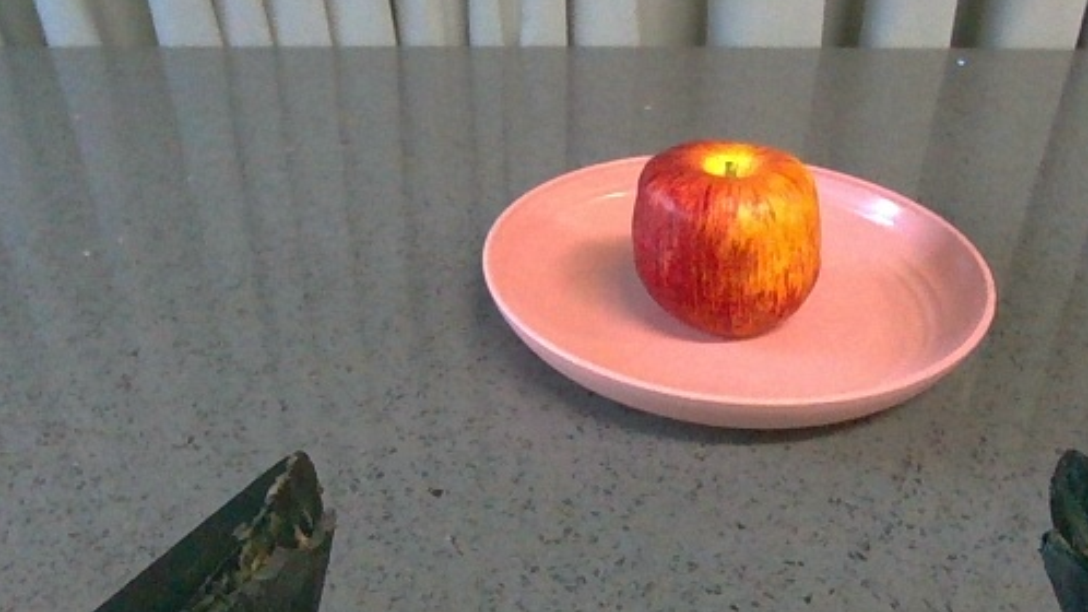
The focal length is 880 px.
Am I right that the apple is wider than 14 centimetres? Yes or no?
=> no
